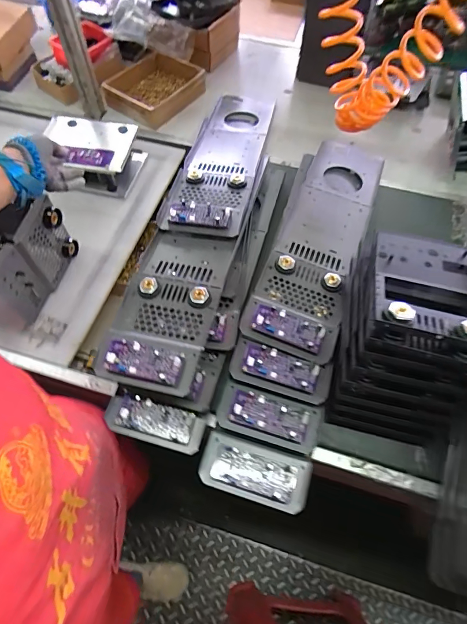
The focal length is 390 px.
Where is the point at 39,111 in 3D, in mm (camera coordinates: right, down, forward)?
(-523, -540, 1045)

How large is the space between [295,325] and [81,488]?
385 millimetres

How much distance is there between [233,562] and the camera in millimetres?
1155

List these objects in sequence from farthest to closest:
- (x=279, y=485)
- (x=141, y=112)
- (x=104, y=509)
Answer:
(x=141, y=112), (x=279, y=485), (x=104, y=509)

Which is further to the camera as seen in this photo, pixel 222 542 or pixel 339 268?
pixel 222 542

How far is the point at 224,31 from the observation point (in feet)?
3.674

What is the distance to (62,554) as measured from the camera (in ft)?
1.023

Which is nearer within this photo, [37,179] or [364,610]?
[37,179]

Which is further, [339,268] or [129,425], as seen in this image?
[339,268]

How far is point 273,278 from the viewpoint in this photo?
685 mm

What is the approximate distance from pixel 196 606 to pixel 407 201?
3.990 feet

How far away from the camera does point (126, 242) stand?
0.831m

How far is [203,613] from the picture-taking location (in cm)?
109.8

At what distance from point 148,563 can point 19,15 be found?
1.541m

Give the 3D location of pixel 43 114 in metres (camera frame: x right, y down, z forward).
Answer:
(-0.511, -0.529, 1.042)

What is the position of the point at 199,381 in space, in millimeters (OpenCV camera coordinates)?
(-51, 104, 585)

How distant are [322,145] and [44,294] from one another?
0.687m

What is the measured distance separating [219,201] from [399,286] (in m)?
0.382

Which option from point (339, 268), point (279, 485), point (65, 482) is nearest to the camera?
point (65, 482)

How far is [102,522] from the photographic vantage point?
1.355 feet

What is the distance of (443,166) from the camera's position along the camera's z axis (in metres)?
0.913

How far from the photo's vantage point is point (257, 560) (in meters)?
1.157

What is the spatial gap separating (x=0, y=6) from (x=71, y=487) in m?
1.320
